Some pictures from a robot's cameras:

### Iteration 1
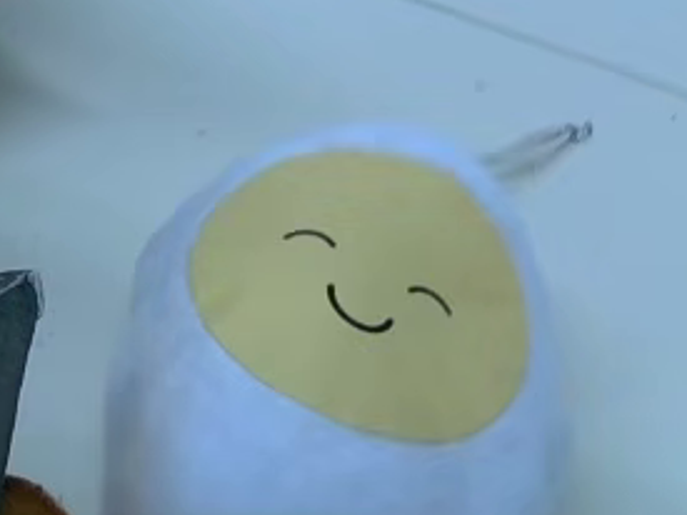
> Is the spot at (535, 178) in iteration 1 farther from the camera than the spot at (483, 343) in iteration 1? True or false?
true

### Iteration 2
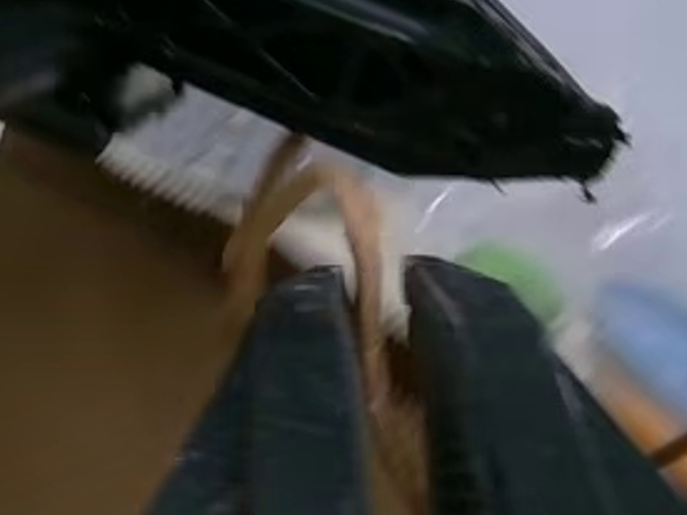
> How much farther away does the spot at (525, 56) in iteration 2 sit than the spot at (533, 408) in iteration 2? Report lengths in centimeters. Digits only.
5.9
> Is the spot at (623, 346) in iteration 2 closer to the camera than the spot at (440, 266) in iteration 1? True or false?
false
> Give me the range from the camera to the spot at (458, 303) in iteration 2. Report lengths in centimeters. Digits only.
8.5
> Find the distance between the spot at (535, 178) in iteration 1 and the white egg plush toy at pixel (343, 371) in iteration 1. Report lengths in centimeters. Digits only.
10.8
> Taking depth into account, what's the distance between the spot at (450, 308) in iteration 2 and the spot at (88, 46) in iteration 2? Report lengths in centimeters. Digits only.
8.0
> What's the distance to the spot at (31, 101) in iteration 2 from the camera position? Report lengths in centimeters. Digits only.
13.6
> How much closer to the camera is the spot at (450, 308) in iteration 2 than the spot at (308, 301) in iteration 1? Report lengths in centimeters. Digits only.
4.4
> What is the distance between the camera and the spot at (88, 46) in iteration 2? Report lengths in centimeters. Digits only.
14.0
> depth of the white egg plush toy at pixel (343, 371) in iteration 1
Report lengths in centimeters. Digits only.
12.3
